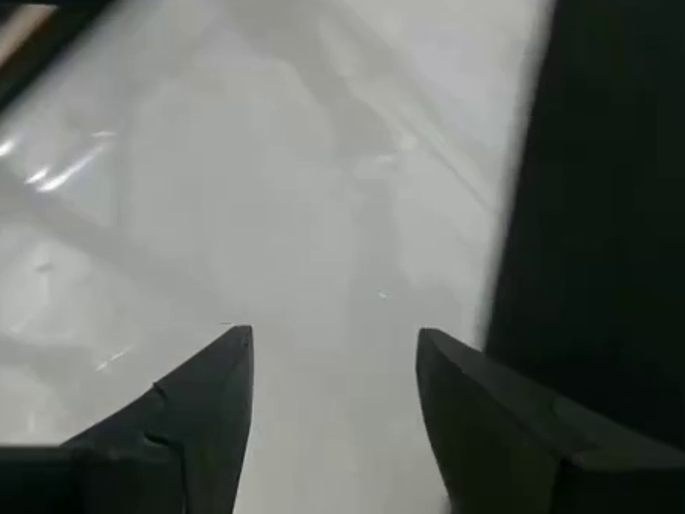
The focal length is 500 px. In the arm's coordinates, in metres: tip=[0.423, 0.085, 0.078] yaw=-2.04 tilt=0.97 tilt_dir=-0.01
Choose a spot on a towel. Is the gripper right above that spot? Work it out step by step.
Towel: pixel (621, 211)
Spot straight below the gripper: (450, 403)
Error right in the image ≈ 0.064 m
Error up in the image ≈ 0.049 m
Image right, in the arm's axes = (cos(yaw), sin(yaw)) = (cos(-2.04), sin(-2.04)) = (-0.452, -0.892)
Image up, in the arm's axes = (-sin(yaw), cos(yaw)) = (0.892, -0.452)
Move = error right × image right + error up × image up = 0.064 × (-0.452, -0.892) + 0.049 × (0.892, -0.452) = (0.015, -0.079) m
Goal = tip + move = (0.423, 0.085) + (0.015, -0.079) = (0.438, 0.006) m
Distance to move = √(0.015² + (-0.079)²) = 0.080 m
Lined up (within 0.02 m)? 0.080 ≥ 0.02, so no
